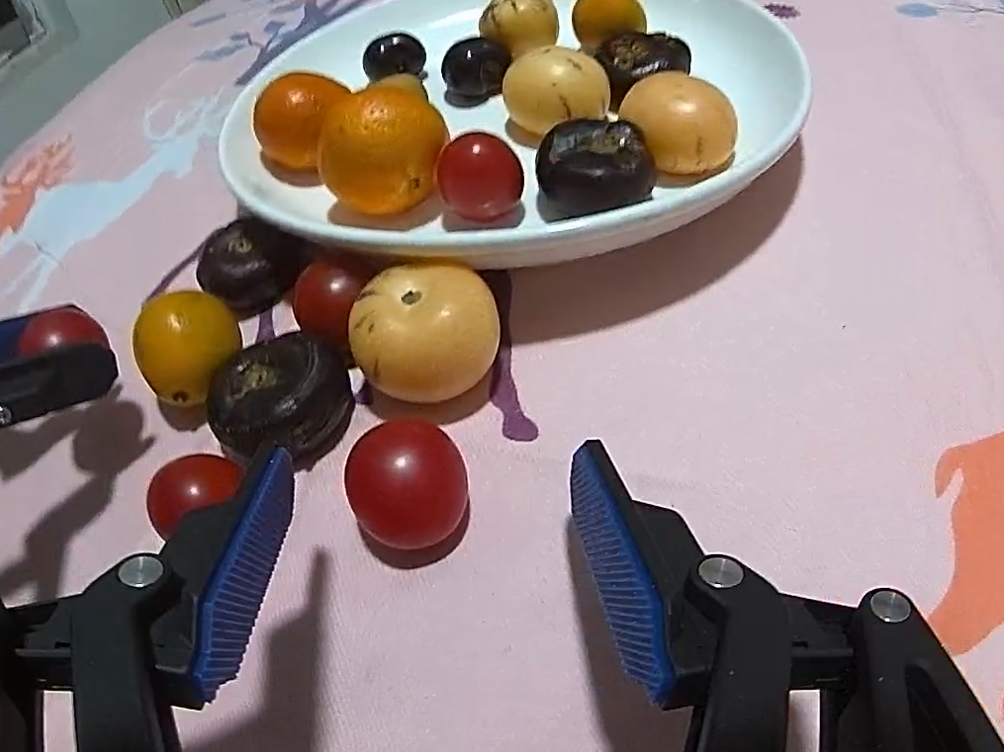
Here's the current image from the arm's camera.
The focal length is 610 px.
When the white oval plate @ (746,52) is moved over to the red tomato @ (406,480), does it end up farther from the camera or closer to it? -> closer
Taking the white oval plate @ (746,52) as the fixed target, in which direction, right or left, must the red tomato @ (406,480) travel within the frame? -> right
From where the camera sits, is the white oval plate @ (746,52) closer or farther than the tan fruit @ (421,324)? -> farther
Considering the location of the white oval plate @ (746,52), what displacement along the camera's left/right, up/down and forward/back would the yellow fruit @ (185,333) need to reach it? [cm] -> right by 22 cm, up by 12 cm, forward by 6 cm
Imagine someone sliding the white oval plate @ (746,52) over to the tan fruit @ (421,324). Right or left, in the image? -> left
